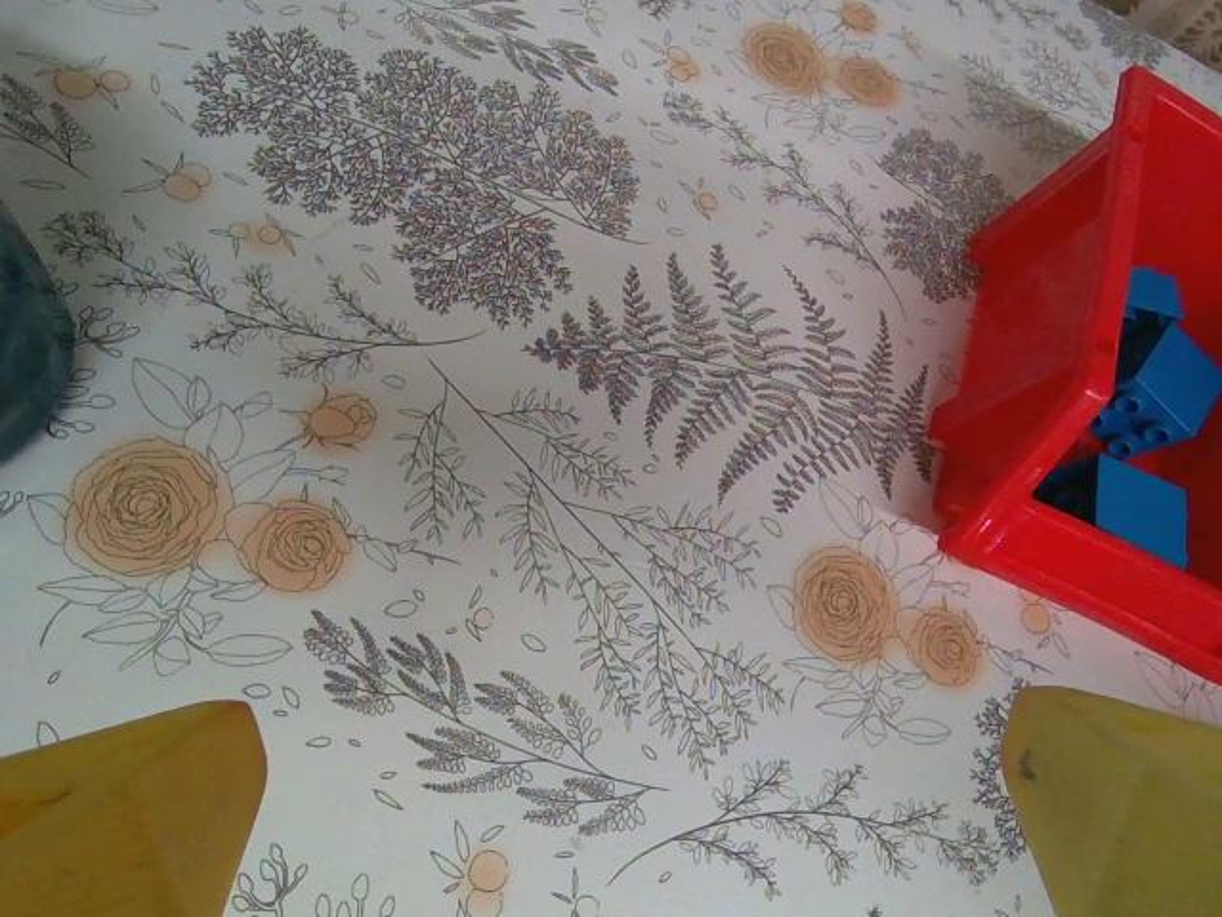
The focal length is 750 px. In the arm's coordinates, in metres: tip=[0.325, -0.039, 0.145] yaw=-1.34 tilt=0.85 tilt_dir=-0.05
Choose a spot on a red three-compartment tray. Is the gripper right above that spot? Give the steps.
Red three-compartment tray: pixel (1135, 199)
Going straight down, the gripper lands at: (492, 737)
Offset right in the image ≈ 0.186 m
Offset up in the image ≈ 0.160 m
Image right, in the arm's axes = (cos(yaw), sin(yaw)) = (cos(-1.34), sin(-1.34)) = (0.229, -0.973)
Image up, in the arm's axes = (-sin(yaw), cos(yaw)) = (0.973, 0.229)
Move = offset right × image right + offset up × image up = 0.186 × (0.229, -0.973) + 0.160 × (0.973, 0.229) = (0.198, -0.144) m
Target = tip + move = (0.325, -0.039) + (0.198, -0.144) = (0.523, -0.183) m
Length of the move = √(0.198² + (-0.144)²) = 0.245 m
Lined up (within 0.02 m)? 0.245 ≥ 0.02, so no
